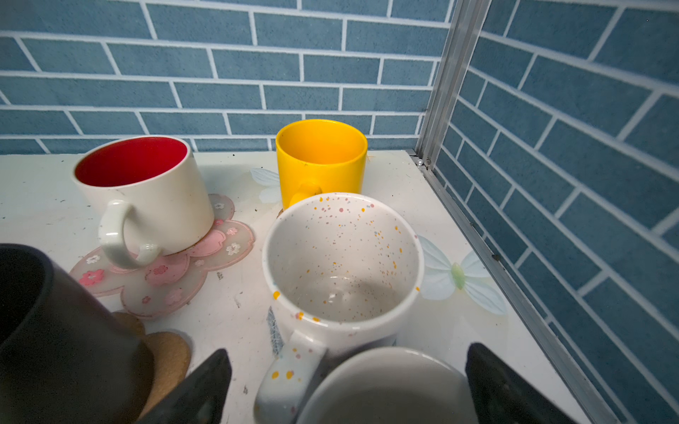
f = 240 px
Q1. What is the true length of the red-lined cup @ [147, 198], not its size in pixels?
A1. 11.1 centimeters

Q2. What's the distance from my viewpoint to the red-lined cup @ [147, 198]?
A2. 19.3 centimeters

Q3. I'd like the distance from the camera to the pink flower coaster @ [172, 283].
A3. 21.9 centimeters

